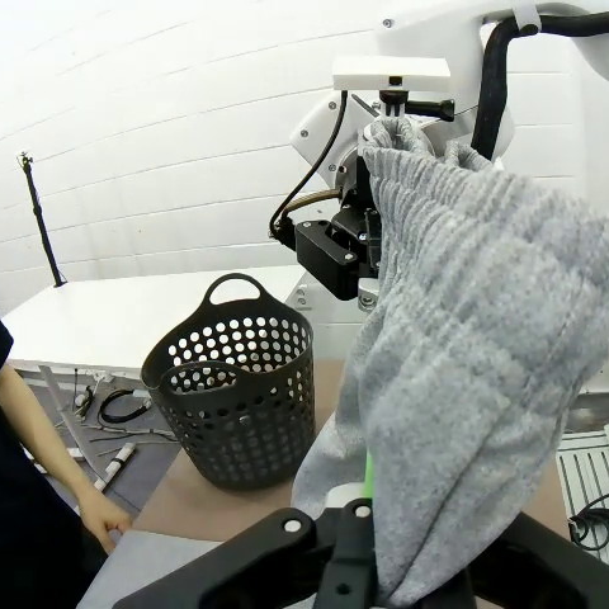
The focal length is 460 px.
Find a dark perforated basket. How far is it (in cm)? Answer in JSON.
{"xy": [255, 396], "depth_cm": 52.8}
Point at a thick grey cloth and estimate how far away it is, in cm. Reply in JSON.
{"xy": [509, 282], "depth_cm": 6.7}
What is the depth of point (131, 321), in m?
1.24
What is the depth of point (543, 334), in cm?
6.3
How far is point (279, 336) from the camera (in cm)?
71.5
